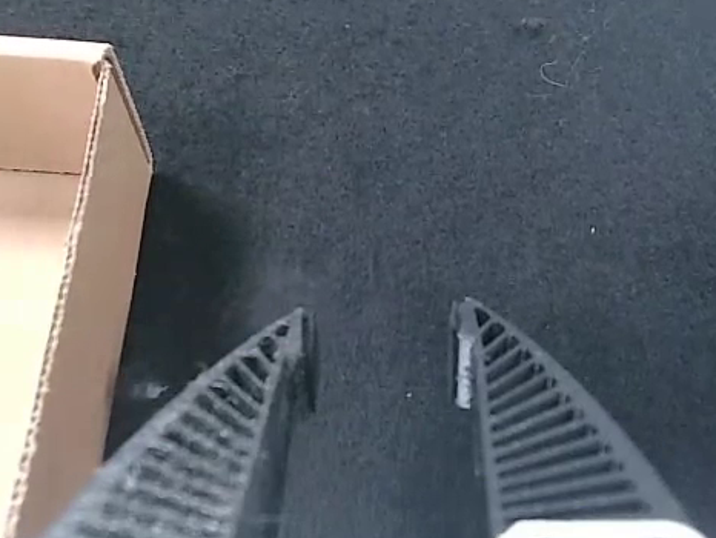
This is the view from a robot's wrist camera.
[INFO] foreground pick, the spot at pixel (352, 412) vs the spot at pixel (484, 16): spot at pixel (352, 412)
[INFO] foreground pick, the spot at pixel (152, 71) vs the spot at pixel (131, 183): spot at pixel (131, 183)
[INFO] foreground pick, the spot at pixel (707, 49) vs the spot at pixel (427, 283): spot at pixel (427, 283)
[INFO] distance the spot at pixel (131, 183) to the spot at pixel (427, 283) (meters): 0.087
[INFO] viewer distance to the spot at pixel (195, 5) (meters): 0.244
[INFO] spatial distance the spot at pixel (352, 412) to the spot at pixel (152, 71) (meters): 0.130
